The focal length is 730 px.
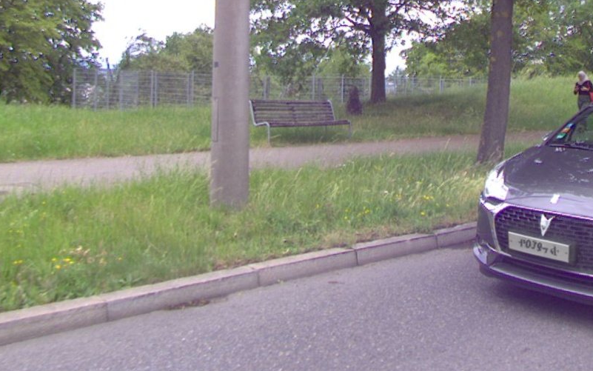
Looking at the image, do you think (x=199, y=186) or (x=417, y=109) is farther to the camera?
(x=417, y=109)

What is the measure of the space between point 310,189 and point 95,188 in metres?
2.25

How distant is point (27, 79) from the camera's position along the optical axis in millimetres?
42026

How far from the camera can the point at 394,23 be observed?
67.3ft

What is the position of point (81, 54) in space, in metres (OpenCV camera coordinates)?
(-13.92, -8.17, 47.08)

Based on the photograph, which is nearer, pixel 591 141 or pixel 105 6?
pixel 591 141

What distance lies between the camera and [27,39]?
140ft

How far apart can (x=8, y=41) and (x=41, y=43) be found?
7367mm

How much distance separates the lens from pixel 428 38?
22.0 meters

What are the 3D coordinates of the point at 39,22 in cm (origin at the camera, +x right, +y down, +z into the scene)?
(-1431, -871, 4028)

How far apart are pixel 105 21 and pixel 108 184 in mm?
44373

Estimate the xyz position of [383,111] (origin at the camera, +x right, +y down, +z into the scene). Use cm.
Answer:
(229, -187, 1908)

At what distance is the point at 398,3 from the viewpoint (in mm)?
21174

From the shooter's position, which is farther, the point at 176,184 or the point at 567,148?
the point at 176,184

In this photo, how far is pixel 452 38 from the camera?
58.7 feet

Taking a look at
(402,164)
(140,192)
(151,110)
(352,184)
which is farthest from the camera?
(151,110)

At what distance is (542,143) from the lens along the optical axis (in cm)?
557

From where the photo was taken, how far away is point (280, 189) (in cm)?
810

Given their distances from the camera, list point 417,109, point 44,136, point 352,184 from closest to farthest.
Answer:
point 352,184 < point 44,136 < point 417,109

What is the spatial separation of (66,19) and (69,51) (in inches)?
167

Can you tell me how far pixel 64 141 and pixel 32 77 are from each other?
32840 mm

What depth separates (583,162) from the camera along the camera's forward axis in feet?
16.4

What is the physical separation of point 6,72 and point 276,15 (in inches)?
1096
